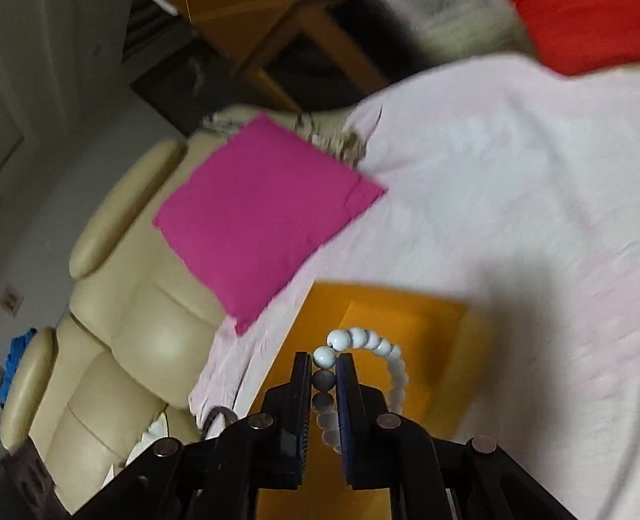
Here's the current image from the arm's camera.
what's the real distance the pink cushion at pixel [259, 217] to the surface at [114, 71]
Answer in meters. Return JSON.

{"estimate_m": 4.394}

